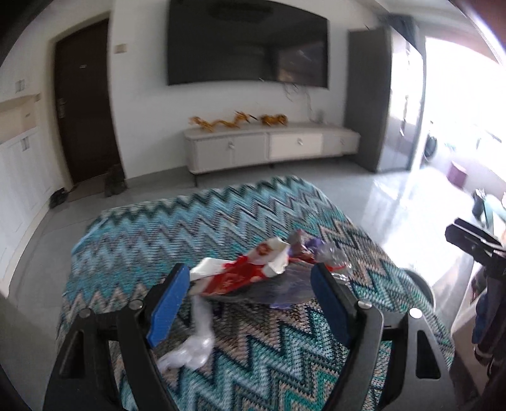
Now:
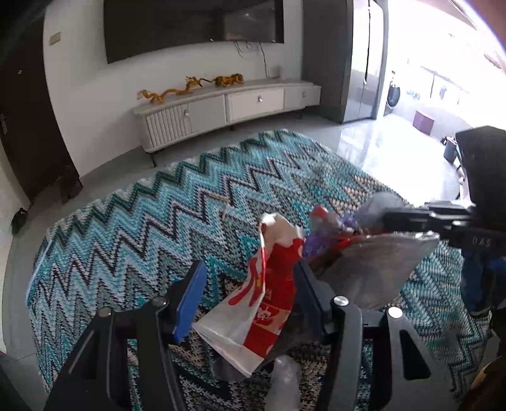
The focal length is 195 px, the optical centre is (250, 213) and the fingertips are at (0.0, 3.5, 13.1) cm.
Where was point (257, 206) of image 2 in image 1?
[251, 229]
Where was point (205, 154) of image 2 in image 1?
[228, 187]
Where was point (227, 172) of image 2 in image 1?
[240, 203]
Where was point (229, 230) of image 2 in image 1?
[228, 239]
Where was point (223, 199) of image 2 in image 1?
[230, 220]
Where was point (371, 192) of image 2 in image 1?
[343, 233]
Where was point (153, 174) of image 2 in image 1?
[190, 194]
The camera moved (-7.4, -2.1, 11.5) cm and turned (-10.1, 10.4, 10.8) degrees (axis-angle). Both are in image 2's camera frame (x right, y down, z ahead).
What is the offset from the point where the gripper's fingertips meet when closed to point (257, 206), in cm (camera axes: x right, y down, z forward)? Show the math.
In image 1: (251, 229)
Lens distortion: small
Corrected for the turn = (251, 229) rotated by (10.1, -10.4, -10.8) degrees = (215, 198)
Shift in x = 215 - 257 = -42 px
Pixels from centre = 215 - 250 = -35 px
Depth = (focal length · move right - pixels from centre · move ahead) / shift = (195 · (-7.4) - (-35) · 11.5) / (-42) = (-1443 - (-402.5)) / (-42) = -1040.5 / (-42) = 24.8 cm
Right of the camera = (x - centre x) · depth / focal length = (257 - 250) · 24.8 / 195 = 0.9 cm
Down from the camera = (y - centre y) · depth / focal length = (206 - 213) · 24.8 / 195 = -0.9 cm
Offset = (right, down, depth) - fingertips = (0.9, -0.9, 24.8) - (0.0, 3.5, 13.1) = (0.9, -4.4, 11.7) cm
Would the fingertips close on that exact spot? no
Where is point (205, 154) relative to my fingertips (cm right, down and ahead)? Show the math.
In image 1: (228, 187)
Lens distortion: too large to triangulate
Estimated depth ≈ 32.8 cm
Right of the camera ≈ -8.0 cm
Down from the camera ≈ -10.5 cm
Offset = (right, down, depth) - fingertips = (-8.0, -10.5, 32.8) - (0.0, 3.5, 13.1) = (-8.0, -14.0, 19.7) cm
Would the fingertips close on that exact spot? no
